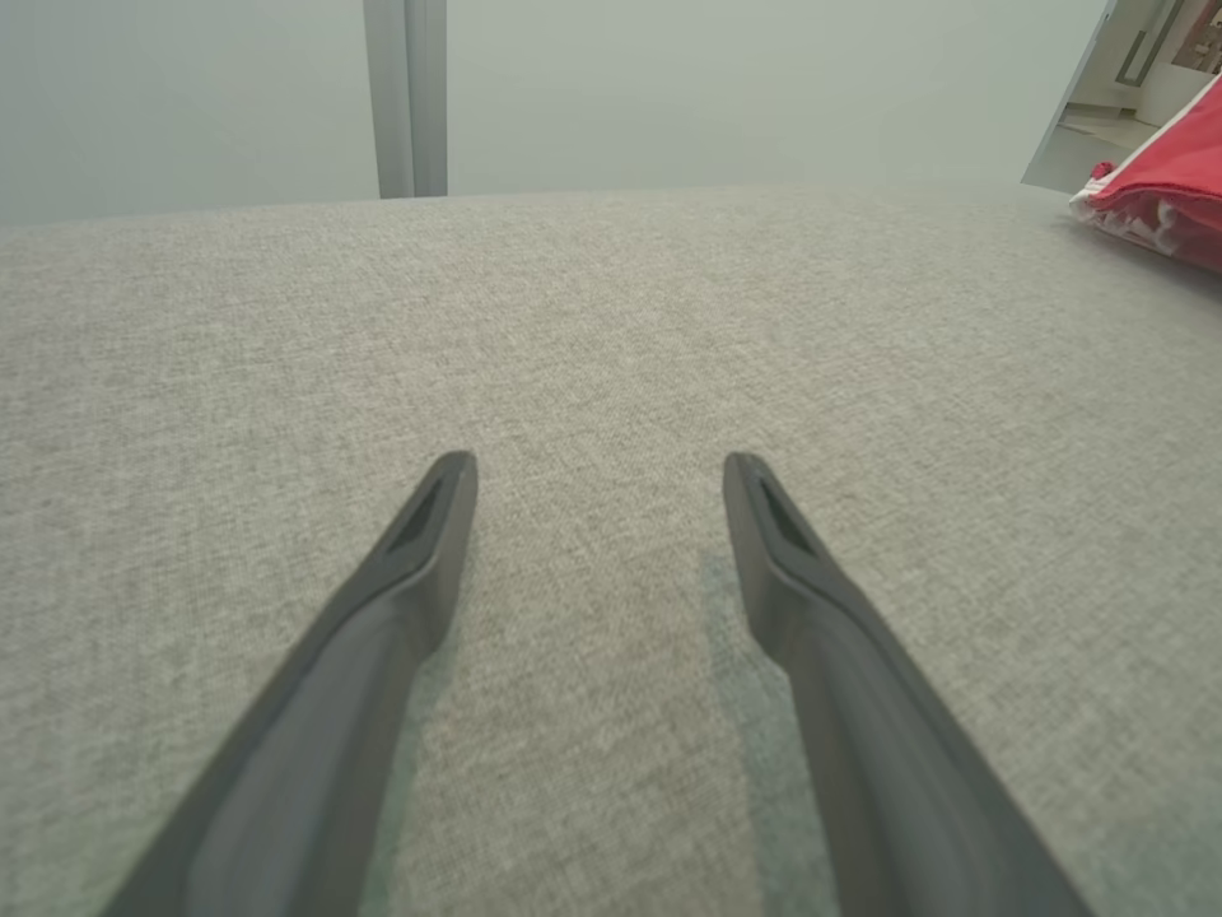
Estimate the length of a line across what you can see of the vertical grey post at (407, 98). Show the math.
Physical size ≈ 6.6 cm
Edges: (370, 99), (445, 98)
Size in the image = √((445 − 370)² + (99 − 98)²) = 75 px
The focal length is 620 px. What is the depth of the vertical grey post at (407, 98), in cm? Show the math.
Distance from the camera = focal length × physical size ÷ size in the image = 620 × 6.6 ÷ 75 = 54.6 cm
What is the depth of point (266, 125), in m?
0.491
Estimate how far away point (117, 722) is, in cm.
8.1
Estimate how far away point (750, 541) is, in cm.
8.9
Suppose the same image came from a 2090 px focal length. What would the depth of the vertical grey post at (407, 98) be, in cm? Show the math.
Distance from the camera = focal length × physical size ÷ size in the image = 2090 × 6.6 ÷ 75 = 183.9 cm
